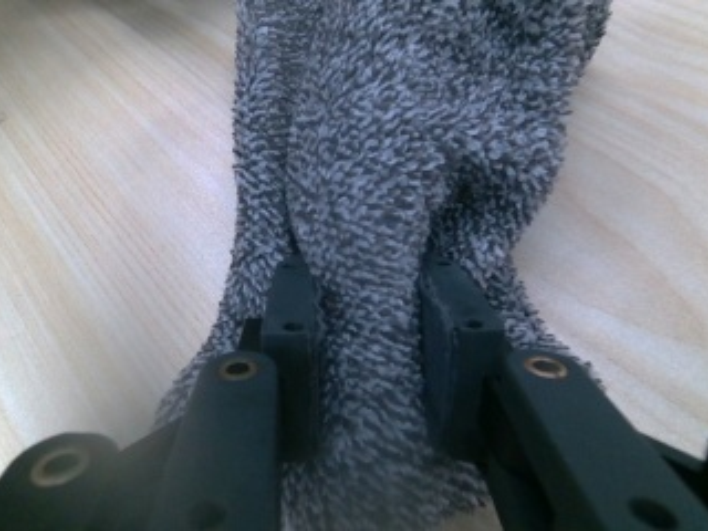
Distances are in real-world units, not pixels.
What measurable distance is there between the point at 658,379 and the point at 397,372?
6.2 centimetres

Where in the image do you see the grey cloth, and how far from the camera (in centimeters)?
[405,167], 9.0 centimeters

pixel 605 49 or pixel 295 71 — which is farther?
pixel 605 49

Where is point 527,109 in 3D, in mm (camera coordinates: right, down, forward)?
(34, -31, 96)

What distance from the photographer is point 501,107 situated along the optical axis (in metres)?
0.10

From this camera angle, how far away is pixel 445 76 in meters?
0.10

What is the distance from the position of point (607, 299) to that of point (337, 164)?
0.235ft

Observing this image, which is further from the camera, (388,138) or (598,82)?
(598,82)

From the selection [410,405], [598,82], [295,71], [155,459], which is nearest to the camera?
[155,459]

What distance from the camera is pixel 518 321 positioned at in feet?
0.31

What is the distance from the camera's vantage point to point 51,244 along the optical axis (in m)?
0.14

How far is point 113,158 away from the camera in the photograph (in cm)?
15.1

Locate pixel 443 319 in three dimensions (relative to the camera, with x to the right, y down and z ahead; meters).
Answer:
(0.014, 0.009, 0.078)

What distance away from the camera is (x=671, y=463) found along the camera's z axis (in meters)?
0.06

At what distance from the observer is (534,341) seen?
0.09 meters

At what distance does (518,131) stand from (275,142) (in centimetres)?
5.1

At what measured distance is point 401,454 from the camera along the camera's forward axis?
0.266 feet

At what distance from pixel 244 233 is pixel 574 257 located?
8.0cm
